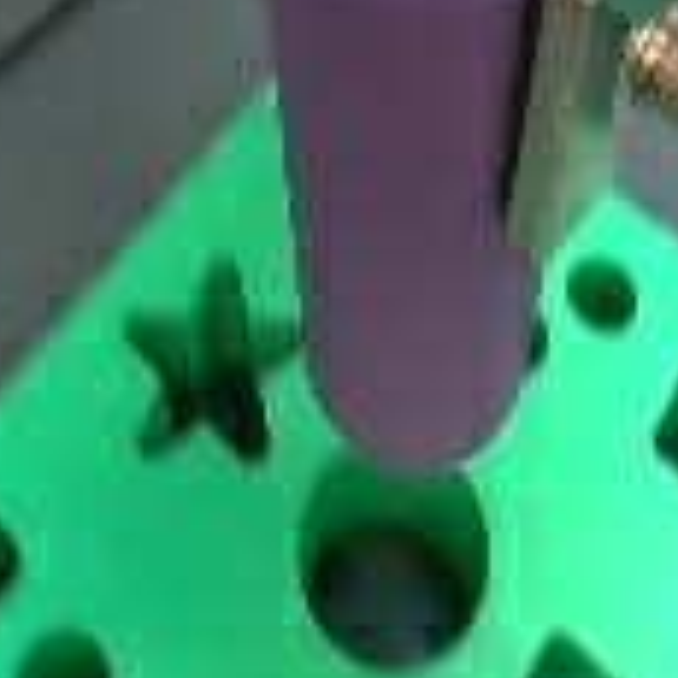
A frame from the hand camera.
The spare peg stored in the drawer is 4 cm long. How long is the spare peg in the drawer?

4 cm

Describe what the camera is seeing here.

A purple cylinder with a smooth surface is held over a bright green board, just above a large round hole. The board also has a star-shaped cutout and several other holes, and a grey surface shows beyond its edge. Part of a metallic-looking piece is visible beside the cylinder at the upper right.

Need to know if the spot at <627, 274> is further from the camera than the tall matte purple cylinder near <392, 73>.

Yep.

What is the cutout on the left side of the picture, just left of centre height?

A star-shaped hole

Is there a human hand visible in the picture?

No, there is no human hand in view.

